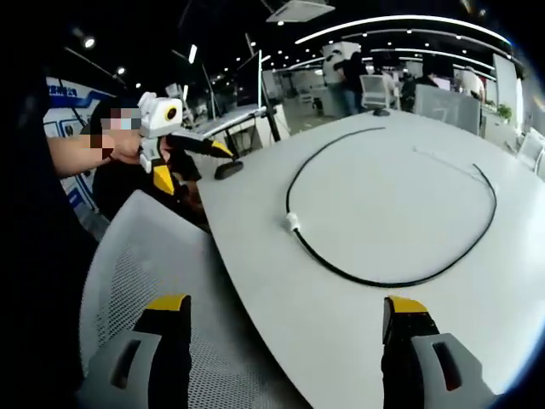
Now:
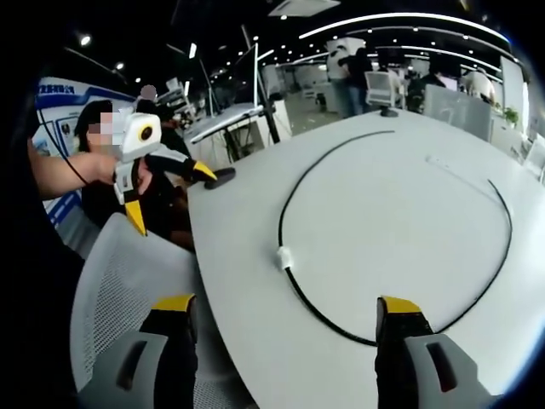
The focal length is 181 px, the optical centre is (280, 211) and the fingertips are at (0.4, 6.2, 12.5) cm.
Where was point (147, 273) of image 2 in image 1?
[164, 251]
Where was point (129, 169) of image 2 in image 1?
[154, 143]
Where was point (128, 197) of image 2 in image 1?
[156, 163]
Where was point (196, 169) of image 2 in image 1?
[214, 147]
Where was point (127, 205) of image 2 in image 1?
[156, 169]
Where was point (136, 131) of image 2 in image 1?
[163, 111]
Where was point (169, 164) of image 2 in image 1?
[189, 143]
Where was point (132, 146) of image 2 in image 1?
[158, 124]
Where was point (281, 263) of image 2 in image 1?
[290, 225]
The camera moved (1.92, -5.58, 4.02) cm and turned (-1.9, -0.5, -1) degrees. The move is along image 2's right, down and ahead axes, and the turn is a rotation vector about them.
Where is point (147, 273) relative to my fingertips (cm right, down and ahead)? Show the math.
Same point in image 1: (164, 251)
Lens distortion: too large to triangulate
Depth: about 21.9 cm
Right of the camera: about -21.3 cm
Down from the camera: about 10.0 cm
Offset = (right, down, depth) - fingertips = (-21.3, 10.0, 21.9) - (0.4, 6.2, 12.5) = (-21.7, 3.8, 9.4) cm
Between the fingers? no
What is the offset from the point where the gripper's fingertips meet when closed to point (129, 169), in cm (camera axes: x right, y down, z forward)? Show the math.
Same point in image 1: (154, 143)
Lens distortion: too large to triangulate
Depth: about 18.7 cm
Right of the camera: about -22.0 cm
Down from the camera: about -6.2 cm
Offset = (right, down, depth) - fingertips = (-22.0, -6.2, 18.7) - (0.4, 6.2, 12.5) = (-22.4, -12.4, 6.2) cm
Between the fingers? no
